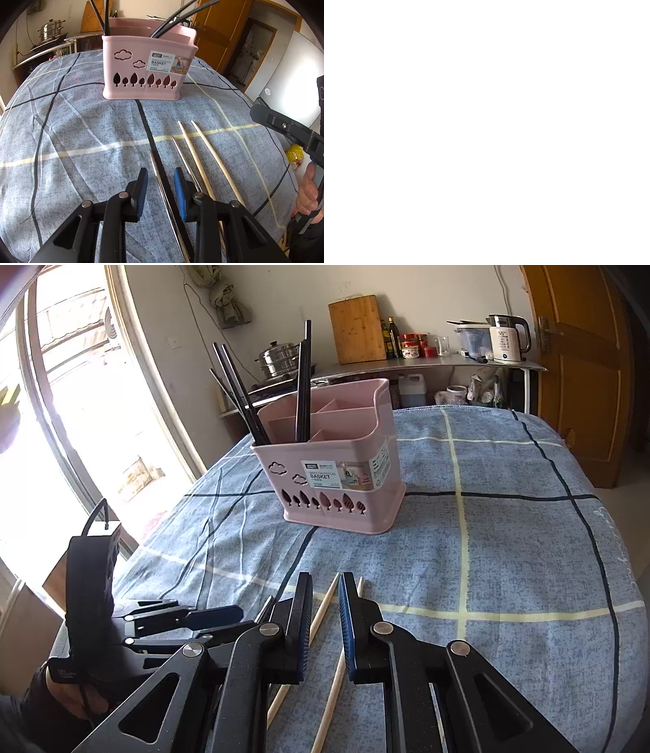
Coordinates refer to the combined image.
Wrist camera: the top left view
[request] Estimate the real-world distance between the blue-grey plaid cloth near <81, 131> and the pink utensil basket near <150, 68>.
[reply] ~136mm.
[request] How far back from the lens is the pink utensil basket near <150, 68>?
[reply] ~170mm.
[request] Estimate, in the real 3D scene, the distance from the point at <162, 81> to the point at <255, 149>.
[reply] ~227mm.
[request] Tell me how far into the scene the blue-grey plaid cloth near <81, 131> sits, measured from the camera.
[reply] ~142mm.
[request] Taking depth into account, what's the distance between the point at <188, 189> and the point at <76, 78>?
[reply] ~307mm.
